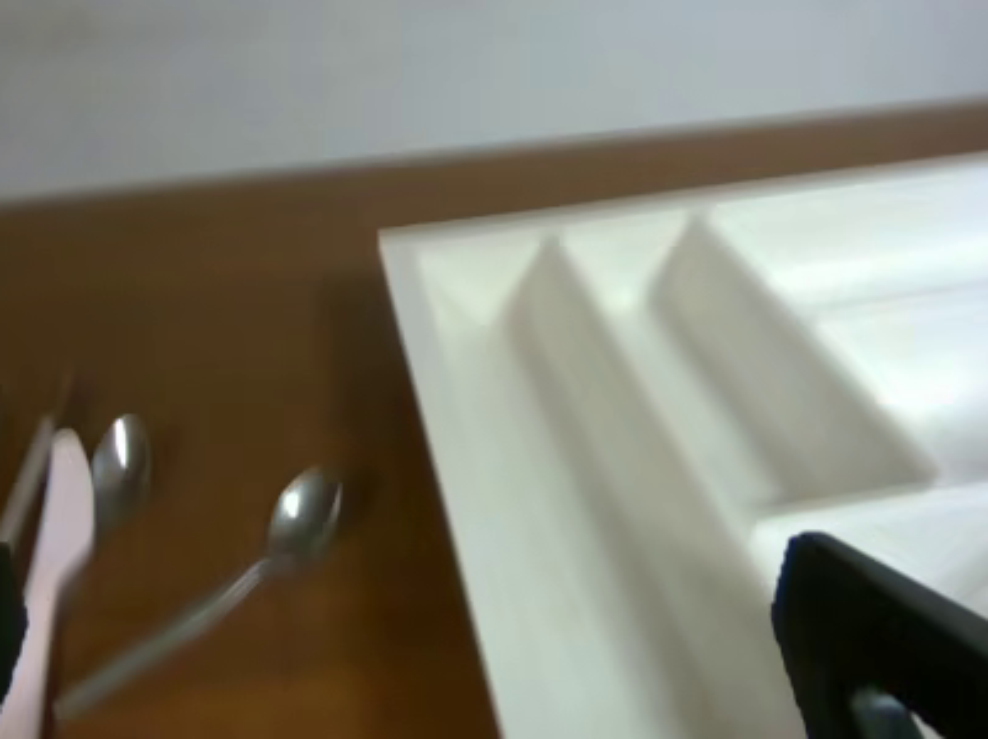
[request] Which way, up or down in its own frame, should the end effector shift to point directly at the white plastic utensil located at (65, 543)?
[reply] down
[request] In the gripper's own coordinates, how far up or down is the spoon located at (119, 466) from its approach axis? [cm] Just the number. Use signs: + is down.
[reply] 15.1
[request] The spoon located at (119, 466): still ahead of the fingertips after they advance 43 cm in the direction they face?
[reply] no
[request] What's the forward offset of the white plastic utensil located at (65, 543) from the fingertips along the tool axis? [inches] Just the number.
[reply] 7.3
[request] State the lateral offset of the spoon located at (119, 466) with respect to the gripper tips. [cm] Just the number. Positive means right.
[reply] -12.6
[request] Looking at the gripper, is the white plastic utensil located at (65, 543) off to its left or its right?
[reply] left
